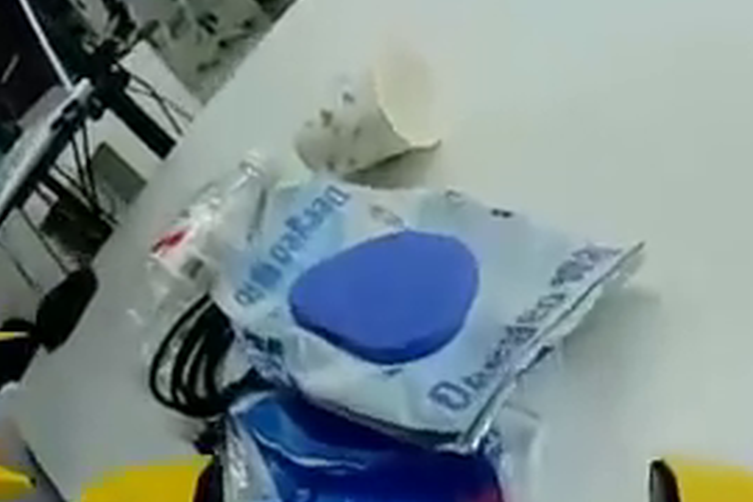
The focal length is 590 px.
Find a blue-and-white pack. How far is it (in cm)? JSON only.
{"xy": [402, 305], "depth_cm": 23.6}
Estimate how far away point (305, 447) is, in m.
0.22
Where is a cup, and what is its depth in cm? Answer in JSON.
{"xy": [377, 115], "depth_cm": 33.2}
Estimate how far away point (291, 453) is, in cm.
22.1
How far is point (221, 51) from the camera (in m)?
4.44
